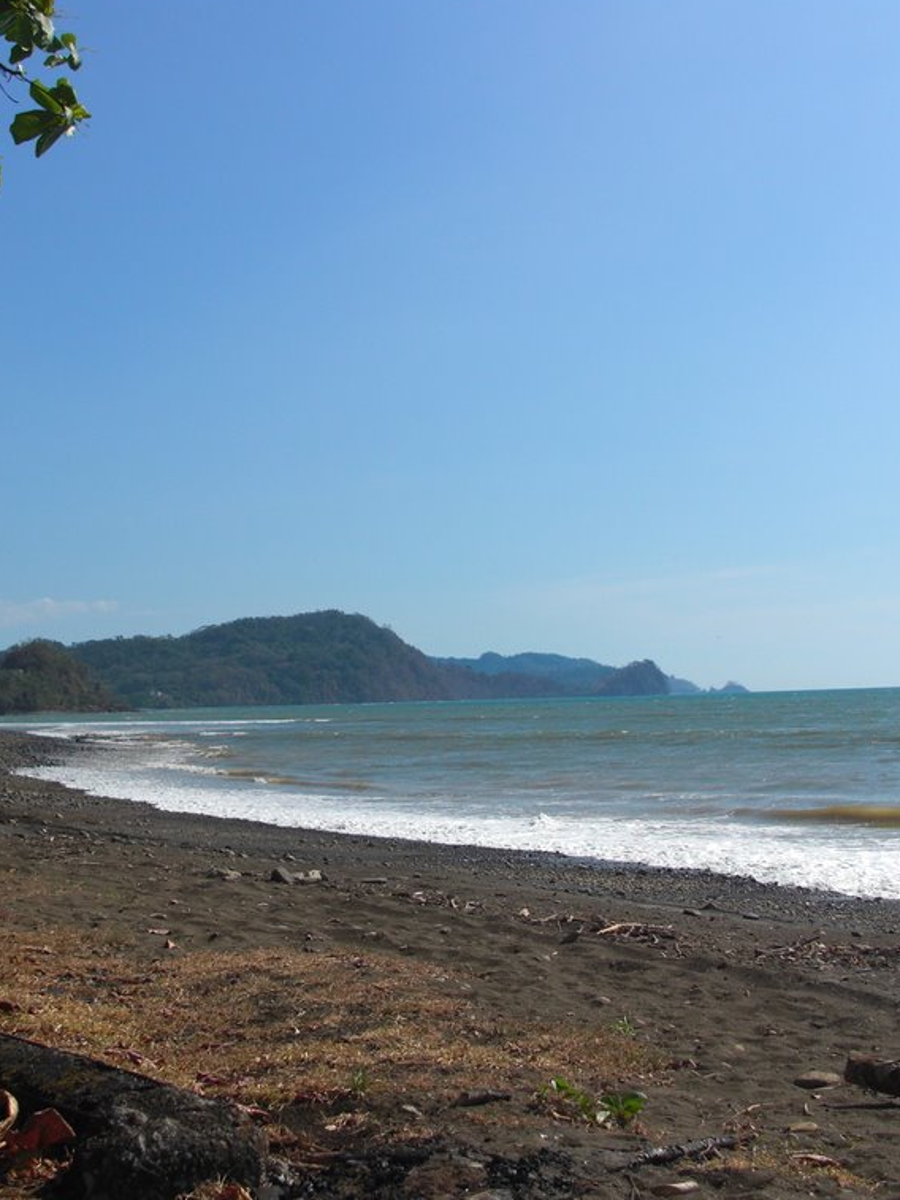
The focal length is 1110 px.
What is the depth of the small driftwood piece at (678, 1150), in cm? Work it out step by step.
Edge pixels: (632, 1159), (739, 1144)
Real size ≈ 33.8 cm
Size in the image = √((739 - 632)² + (1159 - 1144)²) = 108 px
Depth = focal length · real size / size in the image = 1110 · 33.8 / 108 = 347.4 cm
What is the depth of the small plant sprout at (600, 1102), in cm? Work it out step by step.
Edge pixels: (542, 1095), (643, 1112)
Real size ≈ 35.5 cm
Size in the image = √((643 - 542)² + (1112 - 1095)²) = 102 px
Depth = focal length · real size / size in the image = 1110 · 35.5 / 102 = 386.3 cm
